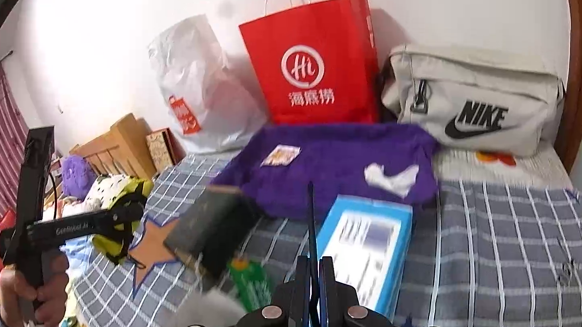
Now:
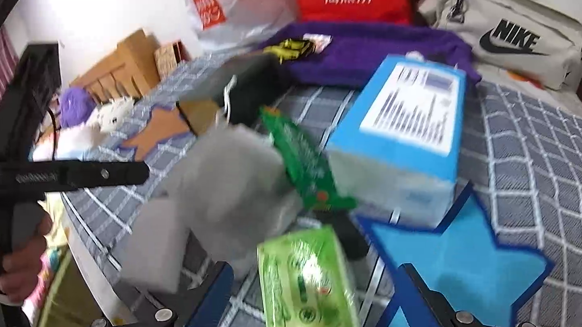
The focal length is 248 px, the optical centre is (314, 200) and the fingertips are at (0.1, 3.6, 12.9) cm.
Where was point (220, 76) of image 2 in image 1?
[195, 218]
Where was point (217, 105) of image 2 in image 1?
[194, 256]
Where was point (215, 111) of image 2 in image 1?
[193, 261]
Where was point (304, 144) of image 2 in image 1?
[266, 294]
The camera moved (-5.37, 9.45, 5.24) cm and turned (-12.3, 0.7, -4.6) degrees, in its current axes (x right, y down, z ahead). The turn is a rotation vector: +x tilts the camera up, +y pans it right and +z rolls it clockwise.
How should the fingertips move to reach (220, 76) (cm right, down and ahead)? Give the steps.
Match in image 1: (195, 218)
Lens distortion: too large to triangulate
Depth by eye ~ 24.9 cm
Right of the camera ~ -11.0 cm
Down from the camera ~ -14.4 cm
From the fingertips = (right, down, depth) - fingertips = (-11.0, -14.4, 24.9) - (0.1, 3.6, 12.9) = (-11.1, -18.0, 12.0) cm
If I closed now, would that point be between the fingertips? no
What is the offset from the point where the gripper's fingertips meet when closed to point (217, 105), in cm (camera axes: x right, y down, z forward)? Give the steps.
Match in image 1: (194, 256)
Lens distortion: too large to triangulate
Depth by eye ~ 22.3 cm
Right of the camera ~ -9.8 cm
Down from the camera ~ -9.5 cm
From the fingertips = (right, down, depth) - fingertips = (-9.8, -9.5, 22.3) - (0.1, 3.6, 12.9) = (-9.9, -13.1, 9.4) cm
If I closed now, would that point be between the fingertips? no
